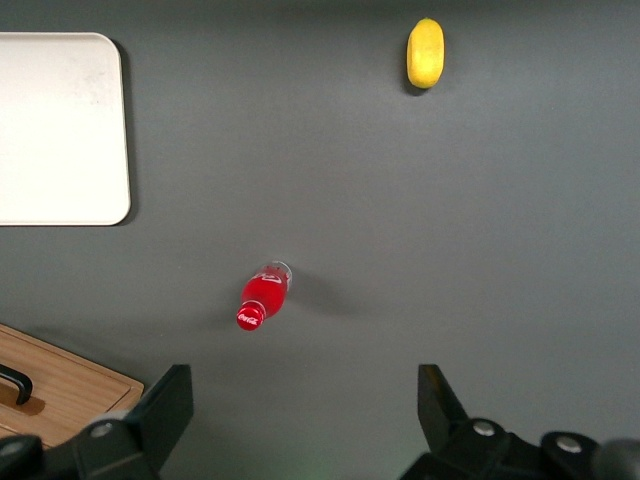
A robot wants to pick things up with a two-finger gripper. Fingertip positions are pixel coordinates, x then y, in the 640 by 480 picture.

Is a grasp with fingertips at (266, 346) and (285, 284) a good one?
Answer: No

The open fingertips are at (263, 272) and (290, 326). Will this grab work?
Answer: No

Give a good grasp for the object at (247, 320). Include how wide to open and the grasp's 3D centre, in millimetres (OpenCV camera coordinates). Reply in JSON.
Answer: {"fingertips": [[242, 282], [269, 335]], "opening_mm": 72, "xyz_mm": [-80, 81, 453]}

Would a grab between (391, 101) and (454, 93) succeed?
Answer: No

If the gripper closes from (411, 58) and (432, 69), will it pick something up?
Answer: No

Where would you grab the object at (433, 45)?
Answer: [[398, 54], [446, 54]]

